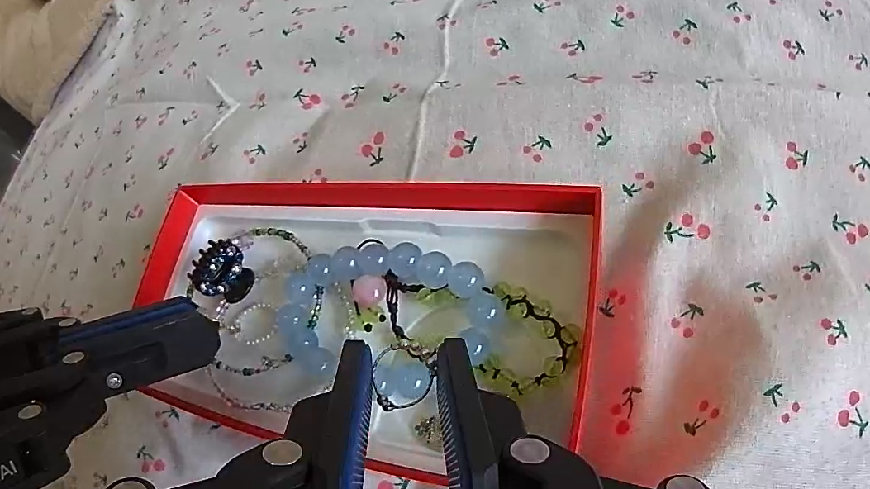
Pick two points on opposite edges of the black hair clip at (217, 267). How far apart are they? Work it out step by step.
Physical size ≈ 2.5 cm
Endpoints: (201, 251), (245, 296)
Size in pixels = sqrt((245 - 201)^2 + (296 - 251)^2) = 63 px
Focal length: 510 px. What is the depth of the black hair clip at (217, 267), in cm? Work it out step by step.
Distance = focal length * physical size / size in pixels = 510 * 2.5 / 63 = 20.2 cm
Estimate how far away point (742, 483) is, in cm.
11.5
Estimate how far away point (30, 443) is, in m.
0.086
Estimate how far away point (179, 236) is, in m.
0.213
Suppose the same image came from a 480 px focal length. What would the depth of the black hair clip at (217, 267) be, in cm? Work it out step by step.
Distance = focal length * physical size / size in pixels = 480 * 2.5 / 63 = 19.0 cm
